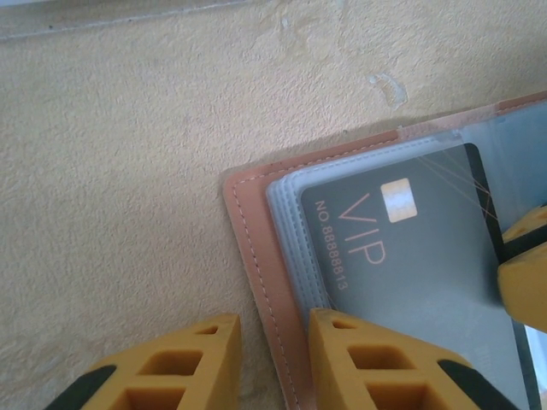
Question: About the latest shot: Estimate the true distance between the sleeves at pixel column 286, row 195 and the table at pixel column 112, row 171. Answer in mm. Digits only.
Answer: 49

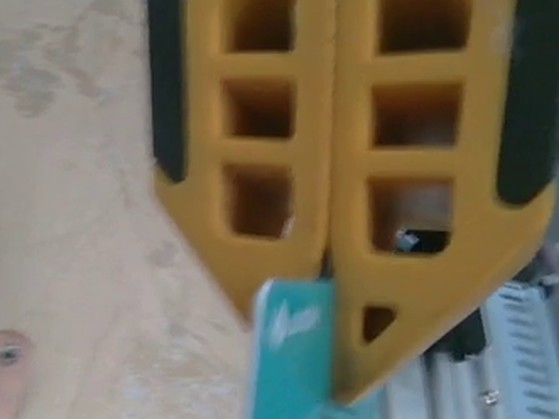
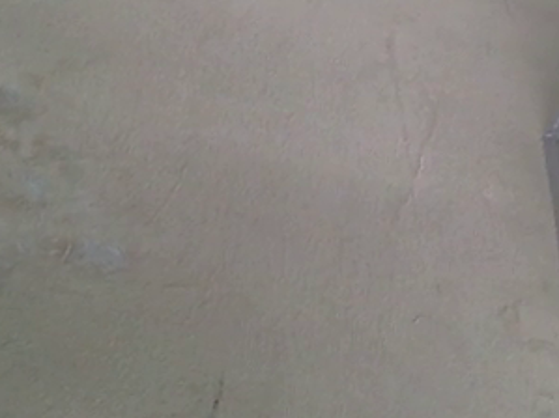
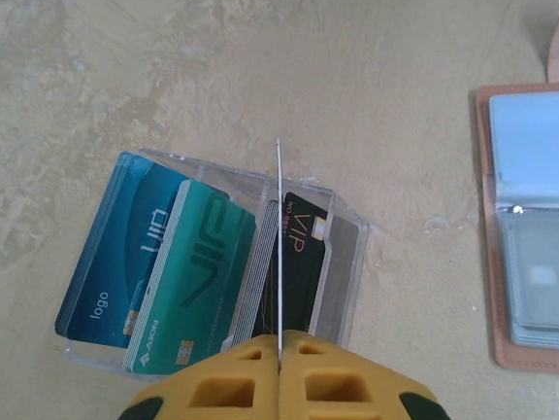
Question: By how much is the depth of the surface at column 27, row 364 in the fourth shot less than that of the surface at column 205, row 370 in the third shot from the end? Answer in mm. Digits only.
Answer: 119

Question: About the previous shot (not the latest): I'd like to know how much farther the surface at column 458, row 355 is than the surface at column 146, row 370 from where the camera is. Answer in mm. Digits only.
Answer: 31

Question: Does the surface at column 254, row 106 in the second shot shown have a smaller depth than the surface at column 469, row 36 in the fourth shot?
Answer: yes

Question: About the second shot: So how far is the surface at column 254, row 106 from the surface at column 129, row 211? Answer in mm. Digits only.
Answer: 335

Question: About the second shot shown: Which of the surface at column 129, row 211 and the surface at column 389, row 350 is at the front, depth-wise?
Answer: surface at column 389, row 350

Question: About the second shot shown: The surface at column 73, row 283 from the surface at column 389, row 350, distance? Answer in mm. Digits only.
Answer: 307

